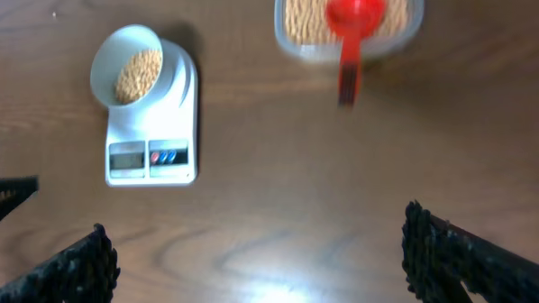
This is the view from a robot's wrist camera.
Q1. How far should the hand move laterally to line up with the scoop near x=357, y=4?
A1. About 12.6 cm right, I think.

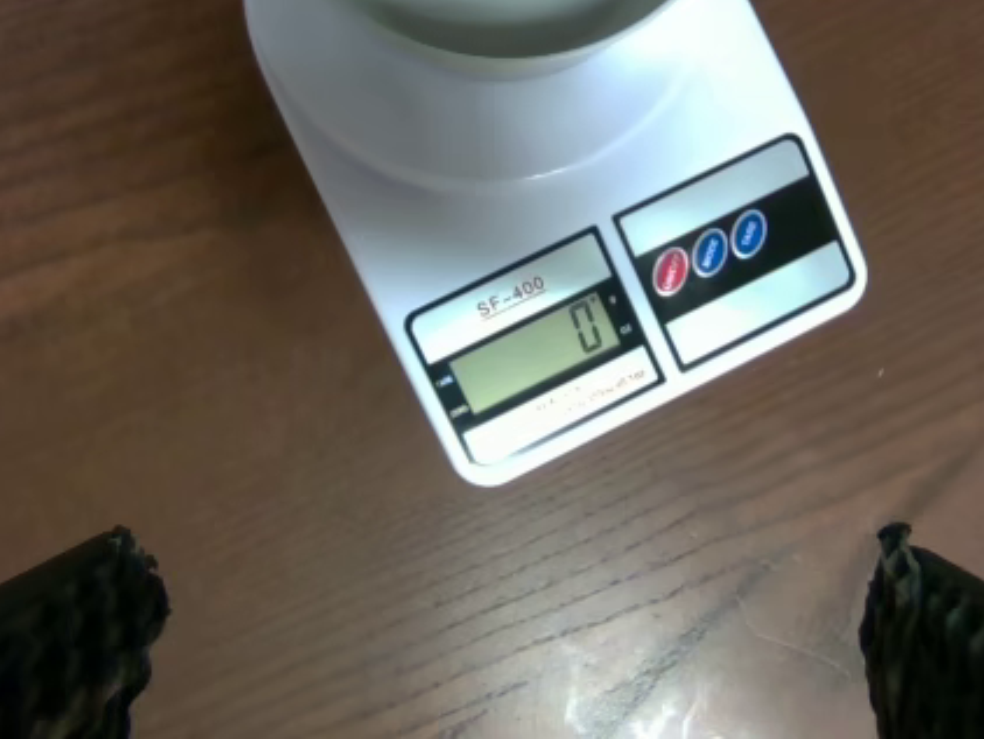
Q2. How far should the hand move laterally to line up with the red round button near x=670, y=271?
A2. About 4.9 cm right, I think.

